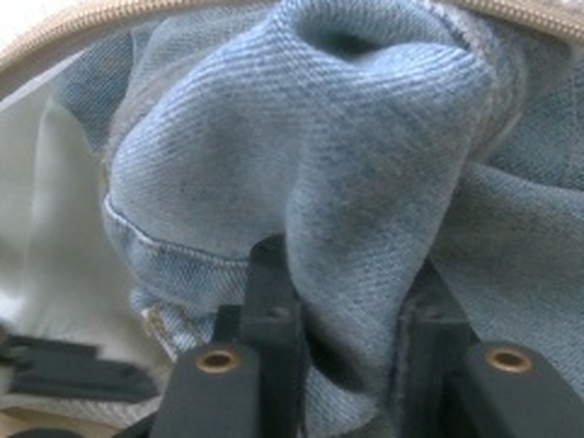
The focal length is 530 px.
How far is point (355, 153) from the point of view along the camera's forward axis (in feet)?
0.238

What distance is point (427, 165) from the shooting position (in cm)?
7.4

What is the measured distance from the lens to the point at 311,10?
0.247 ft

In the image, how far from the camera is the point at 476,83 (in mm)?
72

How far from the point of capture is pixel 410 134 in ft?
0.234

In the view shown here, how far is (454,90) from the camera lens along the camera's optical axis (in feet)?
0.232

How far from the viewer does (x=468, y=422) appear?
66 millimetres

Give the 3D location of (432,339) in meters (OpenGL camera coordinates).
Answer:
(0.019, -0.017, -0.073)

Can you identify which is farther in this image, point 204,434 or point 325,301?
point 325,301

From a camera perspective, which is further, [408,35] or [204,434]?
[408,35]

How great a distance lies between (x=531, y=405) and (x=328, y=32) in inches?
2.21

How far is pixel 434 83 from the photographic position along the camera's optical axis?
2.75 inches

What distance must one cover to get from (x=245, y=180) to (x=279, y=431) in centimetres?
4.0

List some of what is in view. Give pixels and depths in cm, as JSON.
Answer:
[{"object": "denim garment", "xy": [413, 168], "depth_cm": 7.4}]

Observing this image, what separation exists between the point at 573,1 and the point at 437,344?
0.184ft

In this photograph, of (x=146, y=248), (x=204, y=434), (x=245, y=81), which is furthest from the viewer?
(x=146, y=248)

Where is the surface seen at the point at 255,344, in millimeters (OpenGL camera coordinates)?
(-5, -18, -73)
